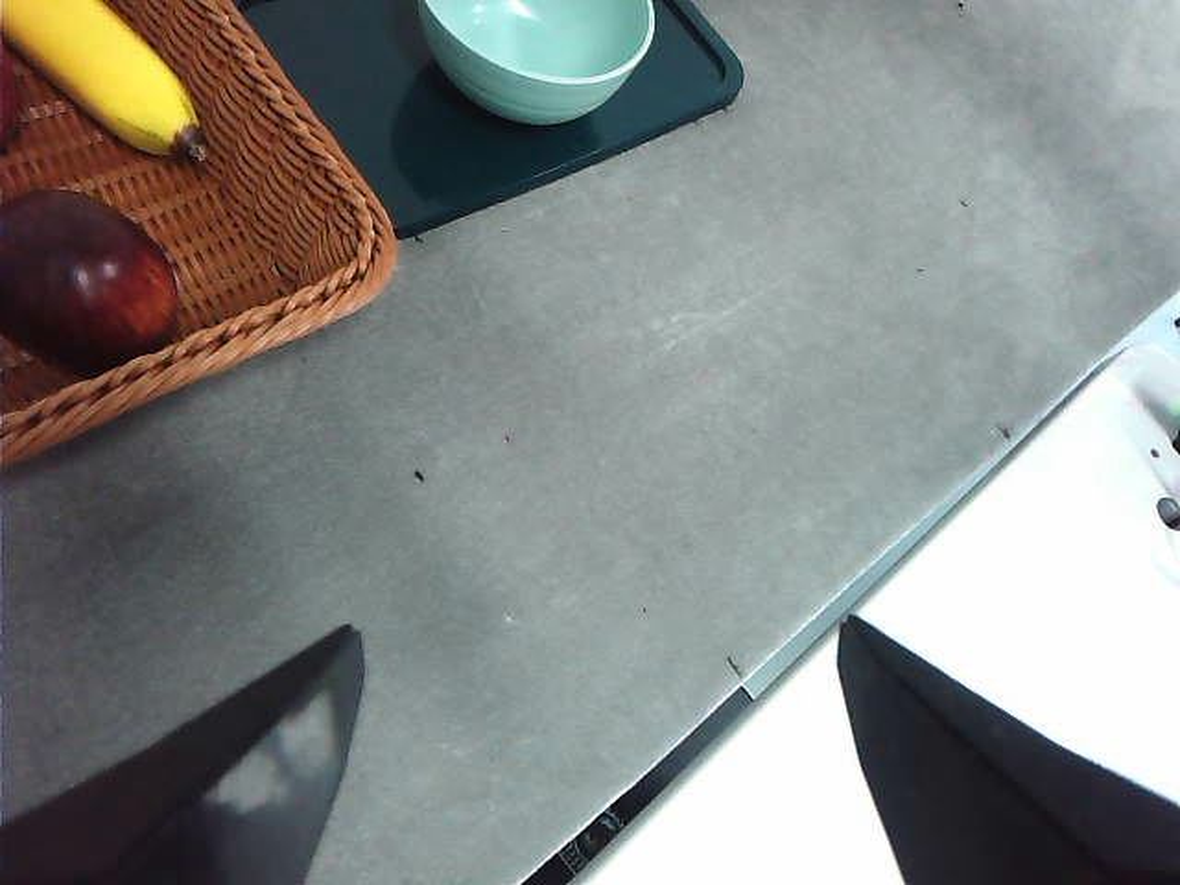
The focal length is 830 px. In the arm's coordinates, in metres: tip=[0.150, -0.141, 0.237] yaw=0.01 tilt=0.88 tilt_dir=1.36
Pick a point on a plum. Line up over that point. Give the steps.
Plum: at (83, 279)
Going straight down, the gripper lands at: (459, 796)
Offset right in the picture ≈ -0.145 m
Offset up in the picture ≈ 0.148 m
Picture right, in the arm's axes = (cos(yaw), sin(yaw)) = (cos(0.01), sin(0.01)) = (1.000, 0.010)
Picture up, in the arm's axes = (-sin(yaw), cos(yaw)) = (-0.010, 1.000)
Move = offset right × picture right + offset up × picture up = -0.145 × (1.000, 0.010) + 0.148 × (-0.010, 1.000) = (-0.146, 0.147) m
Target = tip + move = (0.150, -0.141) + (-0.146, 0.147) = (0.004, 0.006) m
Length of the move = √((-0.146)² + 0.147²) = 0.207 m
Lined up before moving (within 0.02 m)? 0.207 ≥ 0.02, so no
